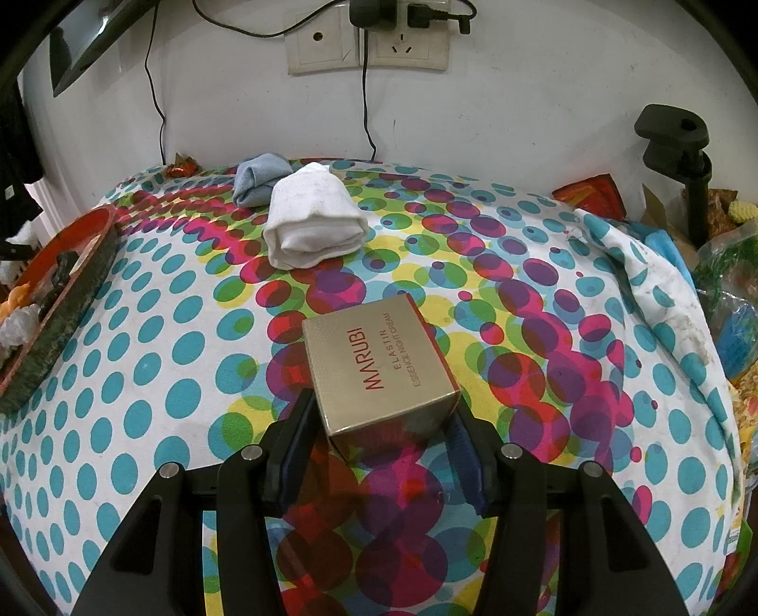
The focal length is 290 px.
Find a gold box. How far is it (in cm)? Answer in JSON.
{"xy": [385, 385], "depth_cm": 8.7}
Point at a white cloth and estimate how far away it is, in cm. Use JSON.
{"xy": [314, 223], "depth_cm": 16.1}
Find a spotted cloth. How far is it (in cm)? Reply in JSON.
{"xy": [572, 339], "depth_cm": 14.5}
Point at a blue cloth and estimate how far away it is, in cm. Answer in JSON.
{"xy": [259, 174], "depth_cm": 20.7}
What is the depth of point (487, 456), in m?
0.072
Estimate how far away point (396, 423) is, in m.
0.086
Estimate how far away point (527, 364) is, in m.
0.137
